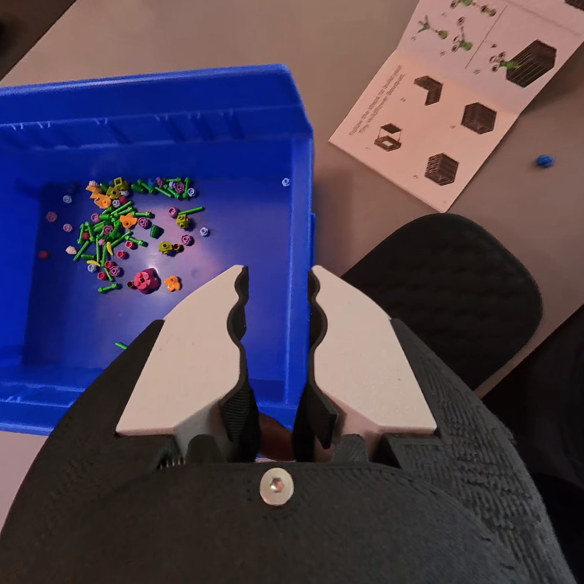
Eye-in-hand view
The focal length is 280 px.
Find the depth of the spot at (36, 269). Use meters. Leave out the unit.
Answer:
0.274
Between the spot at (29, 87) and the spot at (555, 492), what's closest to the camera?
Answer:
spot at (29, 87)
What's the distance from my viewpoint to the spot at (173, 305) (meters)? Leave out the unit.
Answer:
0.258
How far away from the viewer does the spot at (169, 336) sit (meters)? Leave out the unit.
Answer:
0.085
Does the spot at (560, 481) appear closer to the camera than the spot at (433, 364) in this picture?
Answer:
No.
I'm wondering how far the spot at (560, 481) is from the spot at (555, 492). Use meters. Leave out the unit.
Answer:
0.026
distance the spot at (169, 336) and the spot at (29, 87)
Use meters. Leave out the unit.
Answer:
0.216
